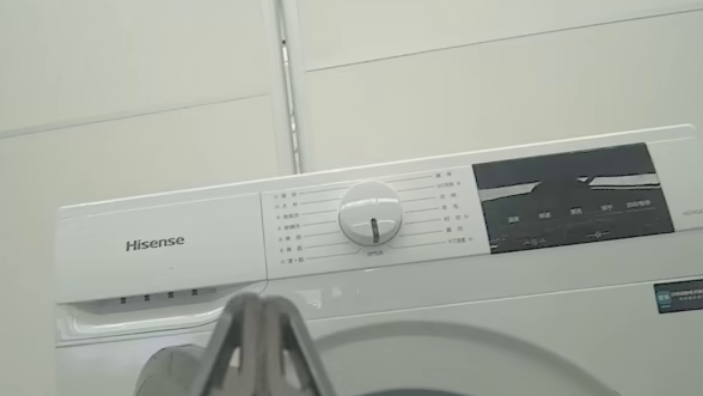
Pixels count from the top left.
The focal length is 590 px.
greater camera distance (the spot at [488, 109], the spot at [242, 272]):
spot at [488, 109]
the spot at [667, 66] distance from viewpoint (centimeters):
103.3
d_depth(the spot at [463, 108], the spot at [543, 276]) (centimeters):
55.7
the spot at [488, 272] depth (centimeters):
46.6
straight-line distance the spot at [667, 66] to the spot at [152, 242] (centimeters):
91.6
